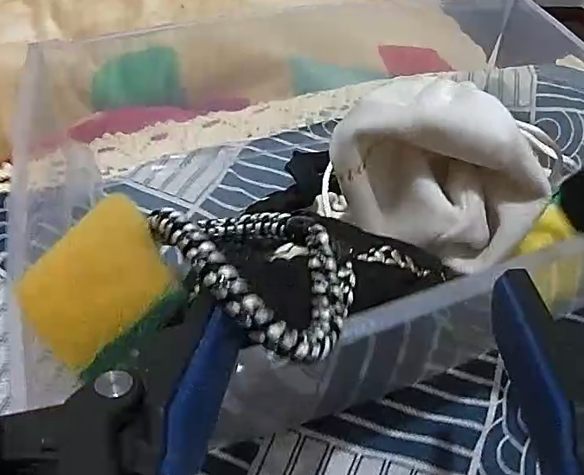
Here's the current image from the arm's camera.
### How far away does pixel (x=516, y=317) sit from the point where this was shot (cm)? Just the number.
9.8

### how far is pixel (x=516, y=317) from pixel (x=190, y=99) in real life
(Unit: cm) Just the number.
19.4

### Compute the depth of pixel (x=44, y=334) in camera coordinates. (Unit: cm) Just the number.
11.8

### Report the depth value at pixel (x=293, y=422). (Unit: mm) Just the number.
177

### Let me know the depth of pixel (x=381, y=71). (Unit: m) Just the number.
0.276

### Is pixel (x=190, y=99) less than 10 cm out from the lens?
nope

